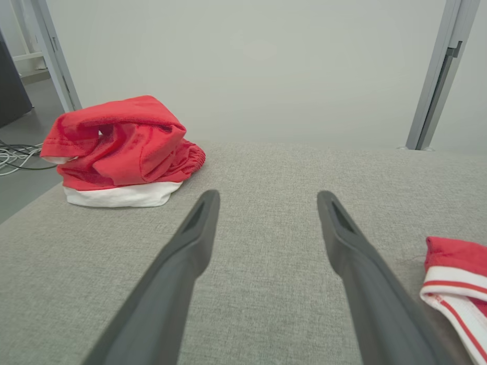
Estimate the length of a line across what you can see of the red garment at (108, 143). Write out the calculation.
Actual span ~ 14.4 cm
Opposite edges: (42, 150), (182, 136)
Span in the image = sqrt((182 - 42)**2 + (150 - 136)**2) = 141 px
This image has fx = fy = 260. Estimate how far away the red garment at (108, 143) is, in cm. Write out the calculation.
Distance = focal length * actual span / span in the image = 260 * 14.4 / 141 = 26.6 cm
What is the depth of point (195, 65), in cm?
66.3
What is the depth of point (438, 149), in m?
0.690
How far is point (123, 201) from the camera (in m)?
0.269
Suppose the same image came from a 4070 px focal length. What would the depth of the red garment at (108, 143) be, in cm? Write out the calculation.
Distance = focal length * actual span / span in the image = 4070 * 14.4 / 141 = 415.7 cm
